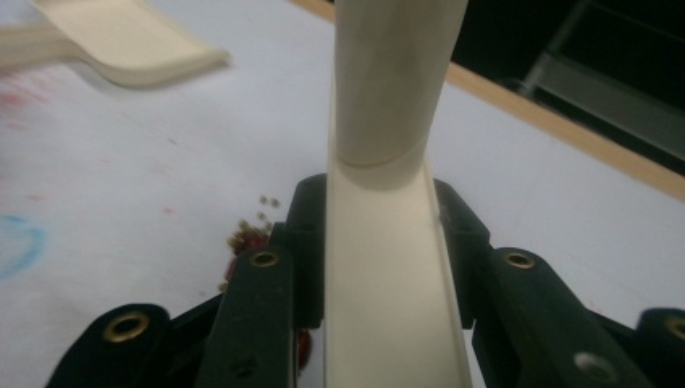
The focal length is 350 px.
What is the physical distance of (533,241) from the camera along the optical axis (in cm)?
25.2

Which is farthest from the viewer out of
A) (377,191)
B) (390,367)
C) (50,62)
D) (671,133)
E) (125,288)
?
(671,133)

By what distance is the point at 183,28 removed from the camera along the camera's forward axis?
35.8cm

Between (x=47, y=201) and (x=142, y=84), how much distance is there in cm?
12.1

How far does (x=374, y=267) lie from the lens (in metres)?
0.078

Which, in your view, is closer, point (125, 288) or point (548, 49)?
point (125, 288)

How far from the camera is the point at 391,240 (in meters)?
0.082

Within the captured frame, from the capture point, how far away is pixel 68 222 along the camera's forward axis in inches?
7.56

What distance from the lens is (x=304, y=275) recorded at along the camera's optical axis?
0.259ft

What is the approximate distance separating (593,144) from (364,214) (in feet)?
1.389

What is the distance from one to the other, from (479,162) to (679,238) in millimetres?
173

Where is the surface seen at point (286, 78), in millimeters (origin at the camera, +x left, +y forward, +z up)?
(52, 333, 109)

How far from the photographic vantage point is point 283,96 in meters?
0.313

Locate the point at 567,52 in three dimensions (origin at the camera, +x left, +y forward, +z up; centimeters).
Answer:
(-88.1, 135.9, 55.0)

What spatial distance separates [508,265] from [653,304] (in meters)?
0.252

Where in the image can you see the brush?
(388,97)

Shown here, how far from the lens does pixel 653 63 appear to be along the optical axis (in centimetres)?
123.7

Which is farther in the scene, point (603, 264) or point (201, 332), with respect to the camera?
point (603, 264)
